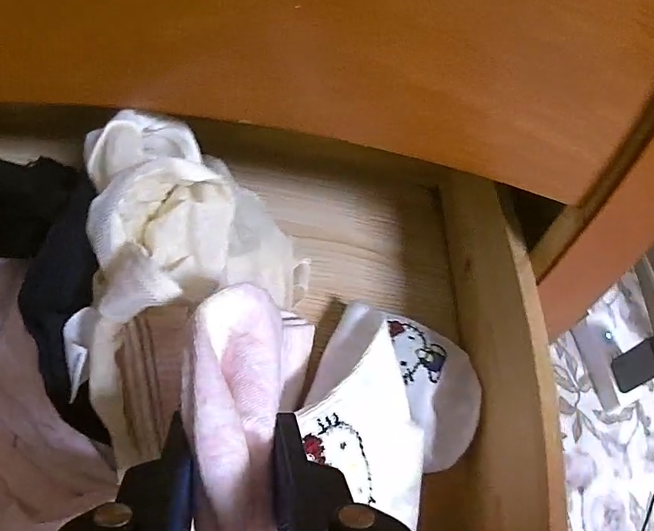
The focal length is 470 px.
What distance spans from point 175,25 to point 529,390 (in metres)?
0.19

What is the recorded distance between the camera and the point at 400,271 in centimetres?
28.1

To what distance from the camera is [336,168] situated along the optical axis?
320mm

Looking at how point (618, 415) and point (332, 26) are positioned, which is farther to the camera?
point (618, 415)

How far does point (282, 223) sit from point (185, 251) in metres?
0.13

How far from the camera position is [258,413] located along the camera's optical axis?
0.11m

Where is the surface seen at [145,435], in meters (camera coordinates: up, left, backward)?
(-0.050, 0.052, -0.124)

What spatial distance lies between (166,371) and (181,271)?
39 mm

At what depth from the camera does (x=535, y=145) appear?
16.9 cm

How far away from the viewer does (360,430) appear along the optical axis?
6.65 inches

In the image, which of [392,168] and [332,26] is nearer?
[332,26]

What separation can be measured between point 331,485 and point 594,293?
203 mm

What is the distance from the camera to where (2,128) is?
26.9 centimetres

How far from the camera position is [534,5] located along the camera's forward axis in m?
0.13

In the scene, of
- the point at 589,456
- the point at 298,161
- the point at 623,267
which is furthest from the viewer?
the point at 589,456

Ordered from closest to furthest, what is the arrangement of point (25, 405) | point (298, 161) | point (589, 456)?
point (25, 405)
point (298, 161)
point (589, 456)

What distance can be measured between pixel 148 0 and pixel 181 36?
0.02 meters

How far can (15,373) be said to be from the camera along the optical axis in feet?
0.50

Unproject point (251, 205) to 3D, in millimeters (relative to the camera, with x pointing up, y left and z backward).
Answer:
(31, 38, -241)

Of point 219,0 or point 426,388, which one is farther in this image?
point 426,388

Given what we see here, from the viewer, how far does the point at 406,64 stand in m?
0.15

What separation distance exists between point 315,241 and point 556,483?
7.30 inches

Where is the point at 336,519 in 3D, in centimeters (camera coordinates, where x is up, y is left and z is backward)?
(-4.4, -0.3, -7.4)
